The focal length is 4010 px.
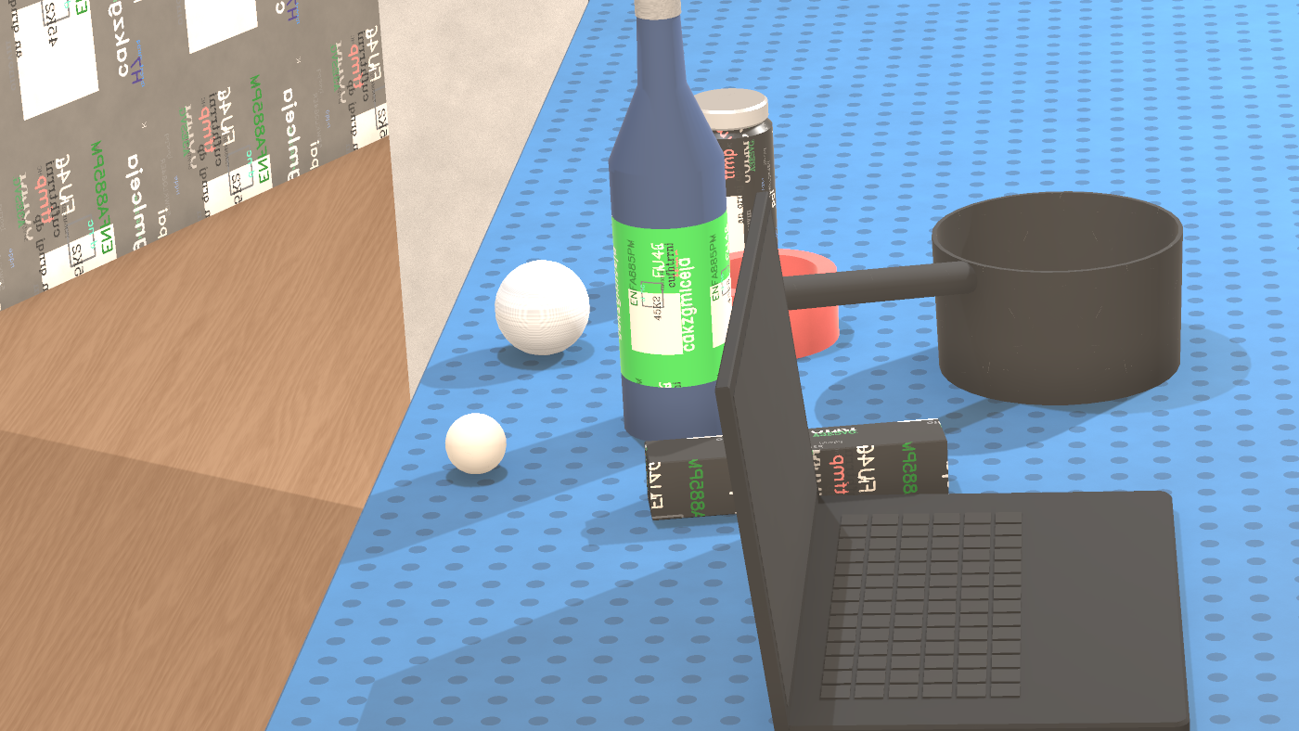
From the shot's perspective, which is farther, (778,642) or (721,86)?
(721,86)

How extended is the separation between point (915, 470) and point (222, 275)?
3425 mm

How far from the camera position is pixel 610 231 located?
3.07m

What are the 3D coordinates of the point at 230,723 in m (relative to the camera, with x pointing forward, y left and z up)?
(4.434, 0.463, -0.395)

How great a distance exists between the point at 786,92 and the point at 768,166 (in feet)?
1.56

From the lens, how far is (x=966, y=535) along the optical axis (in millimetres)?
2451

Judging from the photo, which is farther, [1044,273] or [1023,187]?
[1023,187]

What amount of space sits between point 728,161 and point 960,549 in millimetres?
551

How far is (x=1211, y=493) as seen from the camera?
8.278ft

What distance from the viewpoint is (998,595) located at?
236.4 centimetres

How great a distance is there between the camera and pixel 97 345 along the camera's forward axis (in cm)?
560.5

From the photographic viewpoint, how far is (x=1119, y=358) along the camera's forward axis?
105.27 inches

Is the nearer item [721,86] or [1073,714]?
[1073,714]

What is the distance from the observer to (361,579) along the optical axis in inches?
97.23

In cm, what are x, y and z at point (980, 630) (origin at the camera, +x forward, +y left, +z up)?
(231.9, -19.1, -15.3)

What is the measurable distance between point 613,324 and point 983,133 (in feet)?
1.66

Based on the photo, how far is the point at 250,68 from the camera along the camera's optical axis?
241.98 inches

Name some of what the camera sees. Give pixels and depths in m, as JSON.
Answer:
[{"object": "pot", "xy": [1039, 312], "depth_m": 2.656}, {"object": "ball", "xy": [542, 307], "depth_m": 2.783}]
